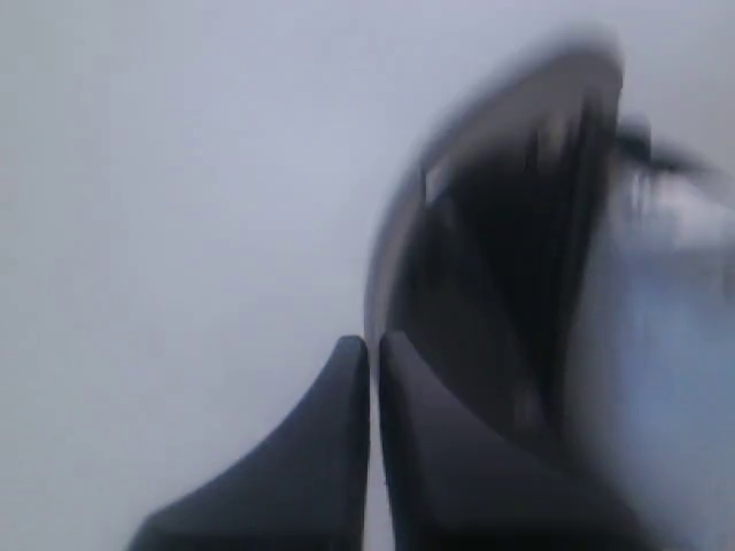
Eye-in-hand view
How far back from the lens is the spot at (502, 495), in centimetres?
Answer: 6.0cm.
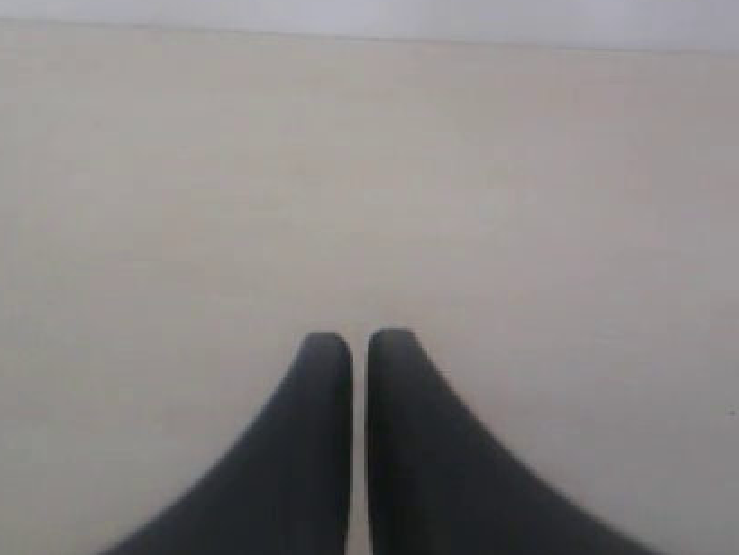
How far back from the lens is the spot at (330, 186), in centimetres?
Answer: 42.2cm.
